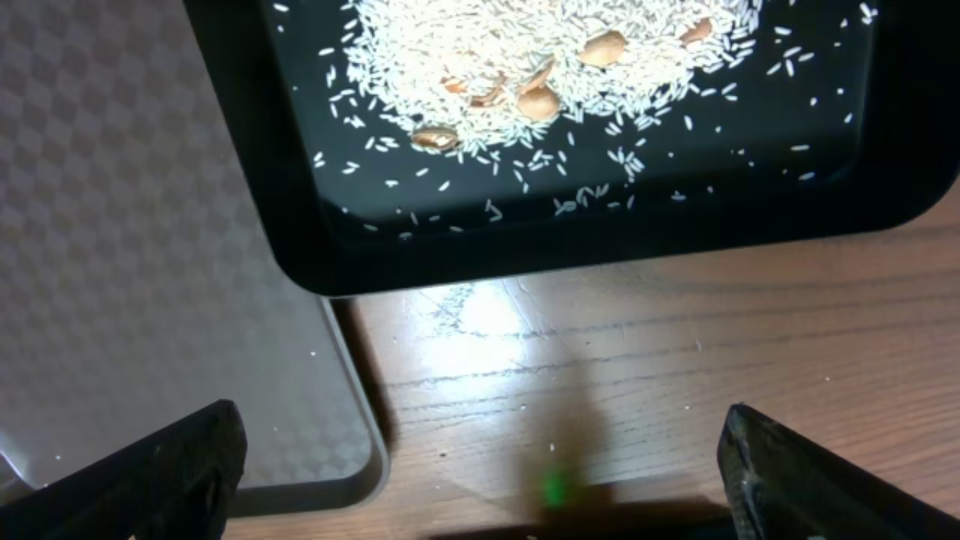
Query: If I want the jaws centered on the black tray at (881, 158) vertically in the wrist view, how far up or down do I go, in m? Round it.
Result: Up: 0.03m
Query: How much further along its pointing direction must the tool tip go to reach the level of the black tray at (881, 158), in m? Round it.
Result: 0.13m
Query: What lateral offset do the fingertips have to make up to be aligned with the black tray at (881, 158), in m? Round it.
Result: Right: 0.17m
